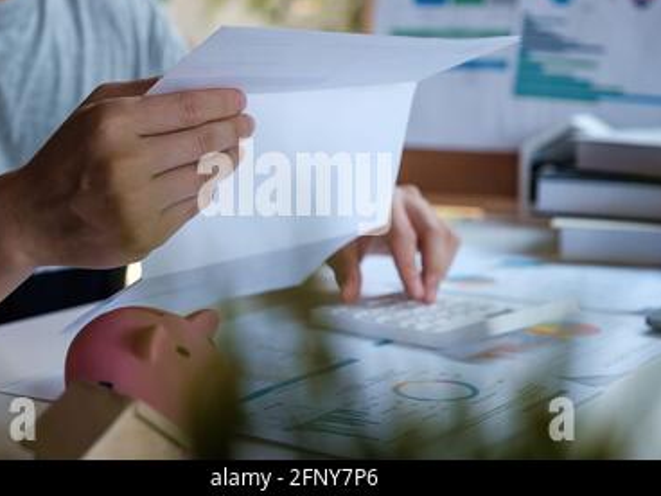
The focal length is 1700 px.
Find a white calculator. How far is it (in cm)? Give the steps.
Pixel: (439, 317)
Endpoints: (311, 320), (577, 308)
Size in the image = √((577 − 311)² + (320 − 308)²) = 266 px
True size ≈ 18.2 cm
Depth = focal length × true size ÷ size in the image = 1700 × 18.2 ÷ 266 = 116.3 cm
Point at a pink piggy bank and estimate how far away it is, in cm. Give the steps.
Pixel: (146, 356)
Endpoints: (67, 353), (220, 360)
Size in the image = √((220 − 67)² + (360 − 353)²) = 153 px
True size ≈ 8.3 cm
Depth = focal length × true size ÷ size in the image = 1700 × 8.3 ÷ 153 = 92.2 cm
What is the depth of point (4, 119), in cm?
149.4
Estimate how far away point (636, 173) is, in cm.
152.2
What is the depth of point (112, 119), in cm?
95.8
